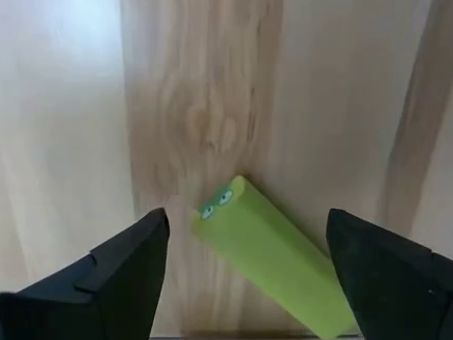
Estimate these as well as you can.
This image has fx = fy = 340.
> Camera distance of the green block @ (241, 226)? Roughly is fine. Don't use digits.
eleven centimetres
